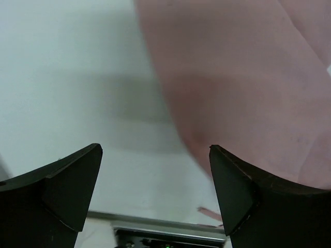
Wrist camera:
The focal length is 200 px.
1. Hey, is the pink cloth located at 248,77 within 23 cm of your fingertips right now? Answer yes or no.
Yes
